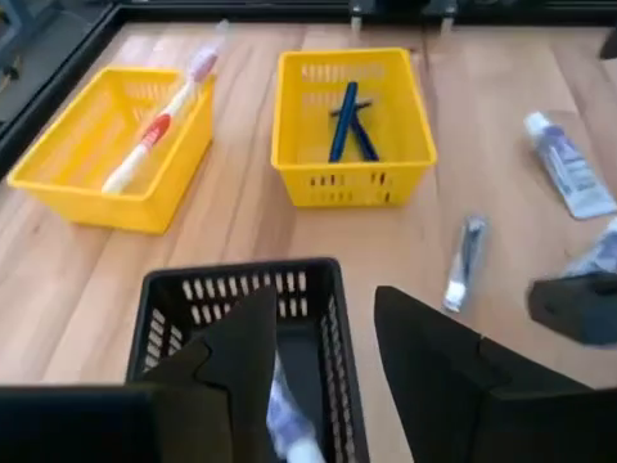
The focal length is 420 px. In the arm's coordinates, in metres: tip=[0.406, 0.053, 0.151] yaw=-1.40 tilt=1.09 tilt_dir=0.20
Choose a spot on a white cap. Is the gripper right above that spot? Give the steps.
White cap: at (536, 121)
Going straight down, the gripper lands at: (328, 462)
Offset right in the image: about 0.193 m
Offset up in the image: about 0.250 m
Image right, in the arm's axes = (cos(yaw), sin(yaw)) = (cos(-1.40), sin(-1.40)) = (0.170, -0.985)
Image up, in the arm's axes = (-sin(yaw), cos(yaw)) = (0.985, 0.170)
Move = offset right * image right + offset up * image up = 0.193 * (0.170, -0.985) + 0.250 * (0.985, 0.170) = (0.279, -0.148) m
Goal = tip + move = (0.406, 0.053) + (0.279, -0.148) = (0.685, -0.095) m
Distance to move = sqrt(0.279^2 + (-0.148)^2) = 0.316 m
Lined up (within 0.02 m)? 0.316 >= 0.02, so no
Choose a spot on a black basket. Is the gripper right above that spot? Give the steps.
Black basket: at (188, 295)
Going straight down, the gripper lands at: (328, 462)
Offset right in the image: about -0.078 m
Offset up in the image: about 0.081 m
Image right, in the arm's axes = (cos(yaw), sin(yaw)) = (cos(-1.40), sin(-1.40)) = (0.170, -0.985)
Image up, in the arm's axes = (-sin(yaw), cos(yaw)) = (0.985, 0.170)
Move = offset right * image right + offset up * image up = -0.078 * (0.170, -0.985) + 0.081 * (0.985, 0.170) = (0.067, 0.091) m
Goal = tip + move = (0.406, 0.053) + (0.067, 0.091) = (0.473, 0.144) m
Distance to move = sqrt(0.067^2 + 0.091^2) = 0.113 m
Lined up (within 0.02 m)? 0.113 >= 0.02, so no
